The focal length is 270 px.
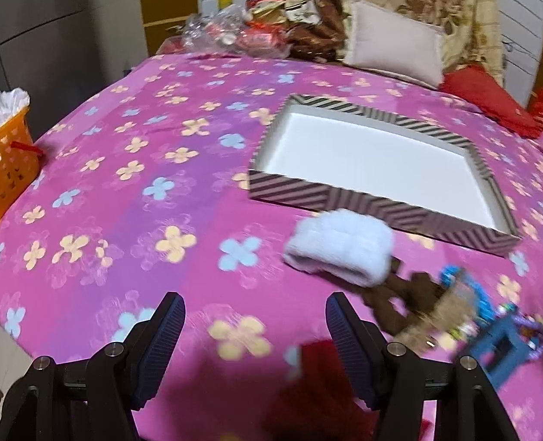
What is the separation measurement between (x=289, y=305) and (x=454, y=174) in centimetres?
33.3

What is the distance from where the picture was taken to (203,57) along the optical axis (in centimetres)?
71.7

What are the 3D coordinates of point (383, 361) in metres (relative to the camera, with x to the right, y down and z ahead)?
(0.036, 0.044, 0.069)

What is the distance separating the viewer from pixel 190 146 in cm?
35.3

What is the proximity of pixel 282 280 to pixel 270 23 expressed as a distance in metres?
1.041

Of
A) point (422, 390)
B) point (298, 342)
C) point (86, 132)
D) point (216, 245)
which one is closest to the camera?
point (422, 390)

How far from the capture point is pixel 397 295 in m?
0.194

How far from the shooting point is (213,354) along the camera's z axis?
172mm

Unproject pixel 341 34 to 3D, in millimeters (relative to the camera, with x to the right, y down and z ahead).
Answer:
(275, -705, 807)

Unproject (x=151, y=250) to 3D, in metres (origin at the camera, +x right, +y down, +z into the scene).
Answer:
(-0.114, 0.028, 0.233)

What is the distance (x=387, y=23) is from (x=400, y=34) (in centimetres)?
7.2

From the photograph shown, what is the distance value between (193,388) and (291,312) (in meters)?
0.095

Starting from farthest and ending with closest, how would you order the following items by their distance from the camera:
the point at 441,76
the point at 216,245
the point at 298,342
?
the point at 441,76, the point at 216,245, the point at 298,342

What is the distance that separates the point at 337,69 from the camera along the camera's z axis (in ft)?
2.187

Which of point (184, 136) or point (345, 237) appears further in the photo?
point (184, 136)

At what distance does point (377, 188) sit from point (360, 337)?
25.1 cm

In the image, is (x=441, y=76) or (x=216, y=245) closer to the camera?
(x=216, y=245)

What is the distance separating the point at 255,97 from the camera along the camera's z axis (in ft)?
1.576

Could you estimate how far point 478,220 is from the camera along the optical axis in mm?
273

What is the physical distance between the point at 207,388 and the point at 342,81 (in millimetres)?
671

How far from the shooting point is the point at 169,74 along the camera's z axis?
23.04 inches

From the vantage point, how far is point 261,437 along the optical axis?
0.132m

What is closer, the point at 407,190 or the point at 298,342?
the point at 298,342
